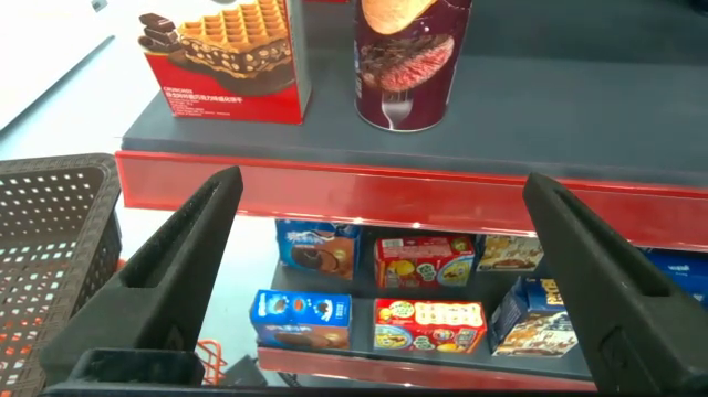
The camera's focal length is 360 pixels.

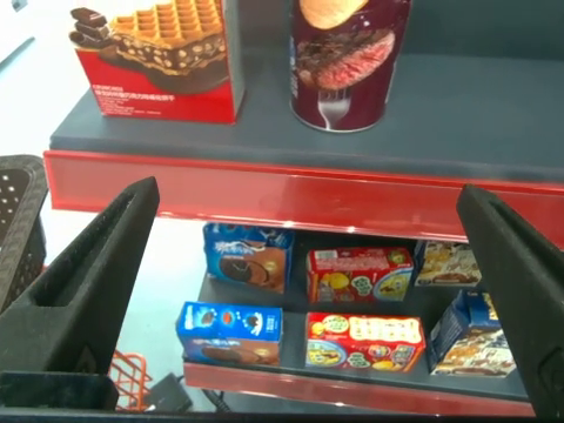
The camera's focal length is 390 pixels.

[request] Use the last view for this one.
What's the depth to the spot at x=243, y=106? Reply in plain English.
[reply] It's roughly 0.260 m from the lens.
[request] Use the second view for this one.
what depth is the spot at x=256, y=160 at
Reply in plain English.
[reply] It's 0.234 m away.
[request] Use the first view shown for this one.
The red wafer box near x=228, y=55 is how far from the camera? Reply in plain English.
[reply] I'd estimate 0.209 m.
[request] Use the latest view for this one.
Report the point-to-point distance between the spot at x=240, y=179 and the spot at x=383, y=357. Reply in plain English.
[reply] I'd say 0.355 m.
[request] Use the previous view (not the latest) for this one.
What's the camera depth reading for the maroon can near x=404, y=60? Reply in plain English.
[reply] The camera is 0.198 m from the maroon can near x=404, y=60.
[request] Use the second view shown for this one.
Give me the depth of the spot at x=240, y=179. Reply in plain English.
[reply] 0.233 m.
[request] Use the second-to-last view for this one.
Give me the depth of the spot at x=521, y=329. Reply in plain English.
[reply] Maybe 0.437 m.
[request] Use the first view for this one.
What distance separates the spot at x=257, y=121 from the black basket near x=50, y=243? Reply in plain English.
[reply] Estimated: 0.256 m.
